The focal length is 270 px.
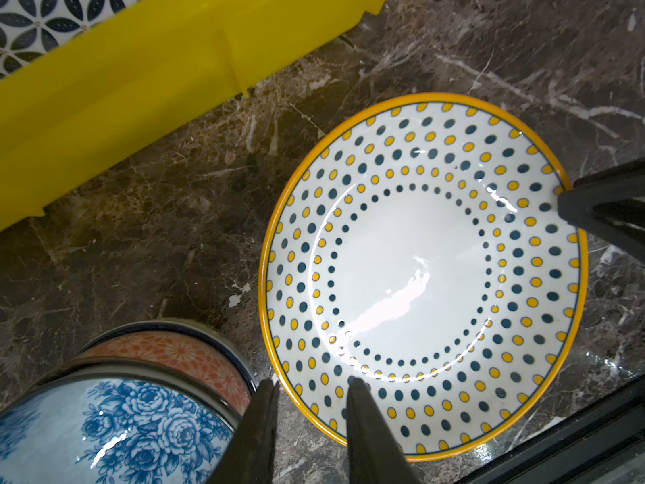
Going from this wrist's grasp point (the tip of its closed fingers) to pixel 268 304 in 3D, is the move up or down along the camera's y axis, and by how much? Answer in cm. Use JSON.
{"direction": "up", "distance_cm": 1.9}

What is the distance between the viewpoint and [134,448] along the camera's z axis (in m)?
0.15

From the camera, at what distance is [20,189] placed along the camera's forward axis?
0.14 m

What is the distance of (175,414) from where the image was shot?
15.7cm

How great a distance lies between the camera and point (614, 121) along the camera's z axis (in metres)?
0.22

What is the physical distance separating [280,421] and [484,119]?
241 mm

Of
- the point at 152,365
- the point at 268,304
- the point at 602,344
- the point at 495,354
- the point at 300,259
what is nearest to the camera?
the point at 152,365

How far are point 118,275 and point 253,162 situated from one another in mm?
123

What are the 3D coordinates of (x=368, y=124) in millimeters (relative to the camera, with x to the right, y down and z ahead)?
(25, -60, 150)

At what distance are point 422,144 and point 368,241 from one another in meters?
0.07

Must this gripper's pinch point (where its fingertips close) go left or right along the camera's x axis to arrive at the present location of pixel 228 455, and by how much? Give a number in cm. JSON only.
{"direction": "left", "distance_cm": 1.7}

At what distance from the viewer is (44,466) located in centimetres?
12.7

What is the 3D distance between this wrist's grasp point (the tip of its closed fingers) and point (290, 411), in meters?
0.14

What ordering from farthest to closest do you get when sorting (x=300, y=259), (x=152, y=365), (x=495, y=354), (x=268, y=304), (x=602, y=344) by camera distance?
1. (x=602, y=344)
2. (x=495, y=354)
3. (x=300, y=259)
4. (x=268, y=304)
5. (x=152, y=365)

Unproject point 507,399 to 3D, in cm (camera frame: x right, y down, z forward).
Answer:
(12.2, 9.8, 18.5)

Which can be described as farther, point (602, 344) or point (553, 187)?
point (602, 344)

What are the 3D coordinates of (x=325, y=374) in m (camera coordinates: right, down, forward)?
(0.001, 0.080, 0.177)

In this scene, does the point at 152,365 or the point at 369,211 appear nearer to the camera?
the point at 152,365

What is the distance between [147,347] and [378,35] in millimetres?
227

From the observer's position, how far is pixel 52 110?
92 millimetres

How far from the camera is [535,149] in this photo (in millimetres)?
166

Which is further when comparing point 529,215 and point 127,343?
point 529,215

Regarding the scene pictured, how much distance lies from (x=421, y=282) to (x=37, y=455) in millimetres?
228

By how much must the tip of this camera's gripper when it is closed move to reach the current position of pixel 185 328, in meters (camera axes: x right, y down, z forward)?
(-0.069, -0.007, 0.049)

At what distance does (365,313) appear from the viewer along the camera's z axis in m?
0.19

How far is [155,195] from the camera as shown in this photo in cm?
18.6

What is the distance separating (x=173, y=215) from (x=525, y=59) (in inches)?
10.87
